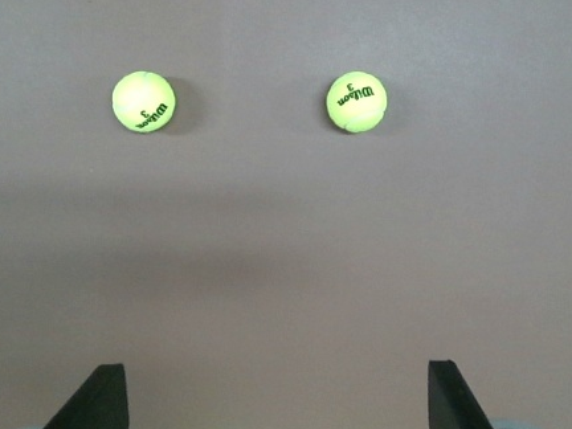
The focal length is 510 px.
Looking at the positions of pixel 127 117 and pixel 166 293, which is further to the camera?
pixel 166 293

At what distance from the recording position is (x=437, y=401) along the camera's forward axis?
14.3 centimetres

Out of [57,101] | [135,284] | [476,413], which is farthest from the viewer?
[135,284]

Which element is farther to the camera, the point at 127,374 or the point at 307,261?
the point at 127,374

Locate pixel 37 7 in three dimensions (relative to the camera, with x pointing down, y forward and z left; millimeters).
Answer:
(-244, 600, 292)

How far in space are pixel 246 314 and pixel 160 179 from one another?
20.2cm

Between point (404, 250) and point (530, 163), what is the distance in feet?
0.616

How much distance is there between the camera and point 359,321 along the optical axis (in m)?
0.661

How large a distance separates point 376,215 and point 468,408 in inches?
20.42

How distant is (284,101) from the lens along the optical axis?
24.02 inches

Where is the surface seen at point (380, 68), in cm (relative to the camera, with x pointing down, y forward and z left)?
(-17.4, 59.6, -11.3)

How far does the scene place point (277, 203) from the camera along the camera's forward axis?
2.082 ft

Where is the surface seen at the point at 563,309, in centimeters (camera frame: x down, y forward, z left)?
(12.2, 64.4, -35.6)

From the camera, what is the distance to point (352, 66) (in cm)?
59.8

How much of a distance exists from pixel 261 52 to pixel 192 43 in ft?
0.270

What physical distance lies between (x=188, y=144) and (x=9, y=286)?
296mm

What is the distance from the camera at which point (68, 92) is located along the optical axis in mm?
619

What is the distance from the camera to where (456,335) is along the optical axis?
659 millimetres

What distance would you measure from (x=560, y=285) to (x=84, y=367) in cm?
62.4

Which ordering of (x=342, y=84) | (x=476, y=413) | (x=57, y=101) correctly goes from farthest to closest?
(x=57, y=101) → (x=342, y=84) → (x=476, y=413)

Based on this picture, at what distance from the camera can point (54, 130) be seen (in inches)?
24.75

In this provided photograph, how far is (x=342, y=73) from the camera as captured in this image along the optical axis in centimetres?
60.0

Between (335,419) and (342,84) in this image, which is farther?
(335,419)
